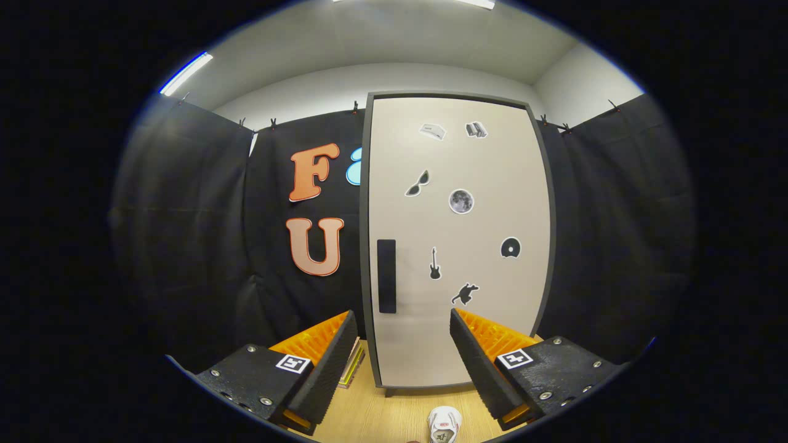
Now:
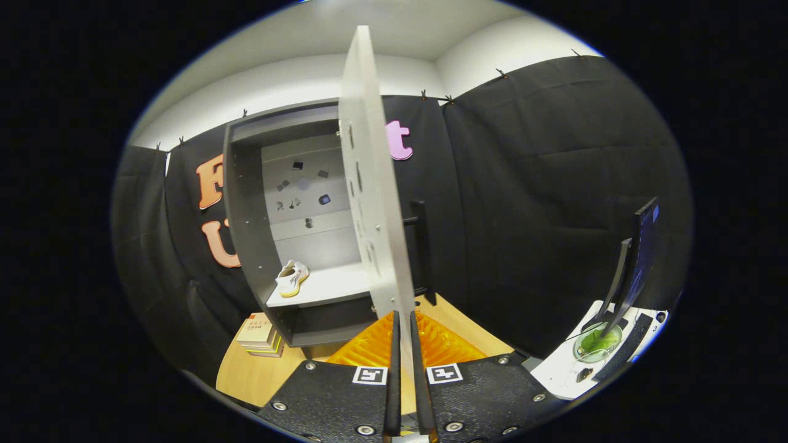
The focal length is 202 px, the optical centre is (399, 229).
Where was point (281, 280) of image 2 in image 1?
hidden
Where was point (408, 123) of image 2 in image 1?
hidden
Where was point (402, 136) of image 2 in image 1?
hidden
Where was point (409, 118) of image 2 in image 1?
hidden
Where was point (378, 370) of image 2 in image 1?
on the gripper
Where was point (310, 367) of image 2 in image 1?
on the gripper
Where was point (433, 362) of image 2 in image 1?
on the gripper
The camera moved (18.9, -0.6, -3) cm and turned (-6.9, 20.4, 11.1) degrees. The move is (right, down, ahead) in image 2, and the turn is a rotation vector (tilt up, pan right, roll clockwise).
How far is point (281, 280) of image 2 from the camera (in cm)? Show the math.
Match in image 1: hidden, so can't triangulate
Depth by eye ≈ 46.6 cm
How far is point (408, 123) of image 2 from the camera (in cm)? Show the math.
Match in image 1: hidden, so can't triangulate
Depth by eye ≈ 98.5 cm
